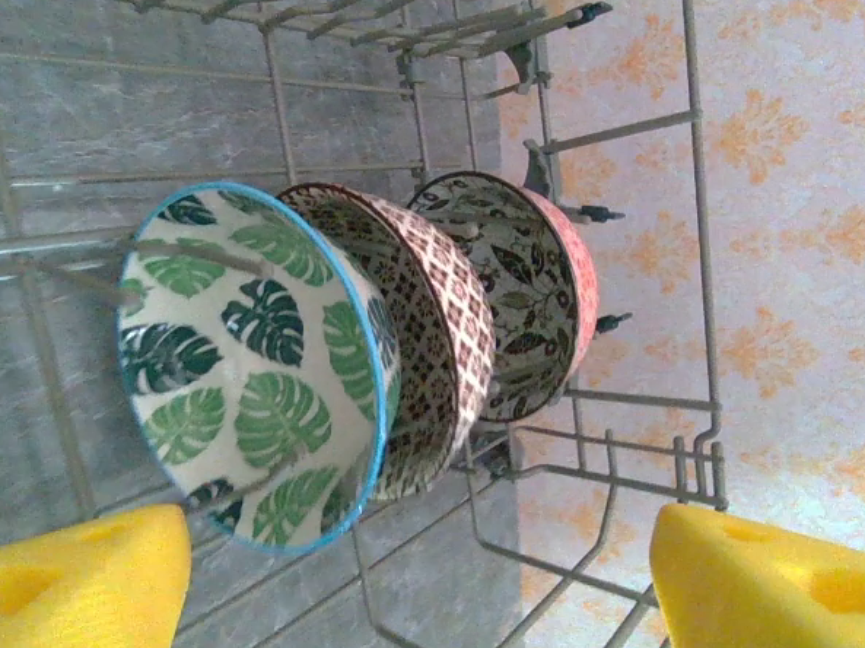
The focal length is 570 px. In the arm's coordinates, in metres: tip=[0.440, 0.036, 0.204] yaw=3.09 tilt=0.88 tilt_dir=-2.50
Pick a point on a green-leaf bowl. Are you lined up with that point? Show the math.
Green-leaf bowl: at (254, 367)
Where the gripper would land if lowered vertically: (104, 424)
Offset right in the picture ~ 0.048 m
Offset up in the picture ~ 0.023 m
Picture right, in the arm's axes = (cos(yaw), sin(yaw)) = (cos(3.09), sin(3.09)) = (-0.999, 0.052)
Picture up, in the arm's axes = (-sin(yaw), cos(yaw)) = (-0.052, -0.999)
Move = offset right * picture right + offset up * picture up = 0.048 * (-0.999, 0.052) + 0.023 * (-0.052, -0.999) = (-0.049, -0.020) m
Target = tip + move = (0.440, 0.036) + (-0.049, -0.020) = (0.391, 0.016) m
Length of the move = sqrt((-0.049)**2 + (-0.020)**2) = 0.053 m
Lined up (within 0.02 m)? 0.053 >= 0.02, so no
